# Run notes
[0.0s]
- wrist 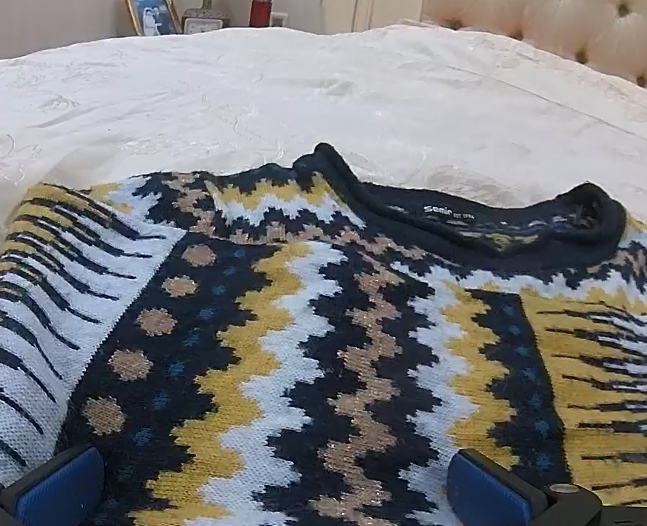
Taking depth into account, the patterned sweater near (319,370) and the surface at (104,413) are six centimetres apart.
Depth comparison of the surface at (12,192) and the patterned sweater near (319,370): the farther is the surface at (12,192).
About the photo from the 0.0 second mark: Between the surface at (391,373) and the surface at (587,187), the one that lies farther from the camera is the surface at (587,187).
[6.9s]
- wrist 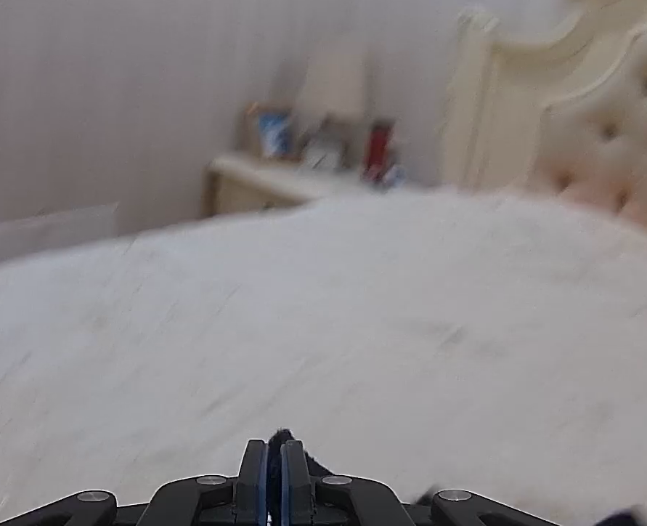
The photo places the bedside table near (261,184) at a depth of one hundred thirty-six centimetres.
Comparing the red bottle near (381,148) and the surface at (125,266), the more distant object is the red bottle near (381,148).
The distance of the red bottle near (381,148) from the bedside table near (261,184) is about thirty-six centimetres.
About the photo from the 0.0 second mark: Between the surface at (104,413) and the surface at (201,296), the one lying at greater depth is the surface at (201,296).
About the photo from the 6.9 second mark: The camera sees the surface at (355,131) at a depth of one hundred fifty-three centimetres.
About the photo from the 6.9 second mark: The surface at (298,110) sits one hundred fifty-four centimetres from the camera.
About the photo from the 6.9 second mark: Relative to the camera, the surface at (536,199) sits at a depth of one hundred three centimetres.
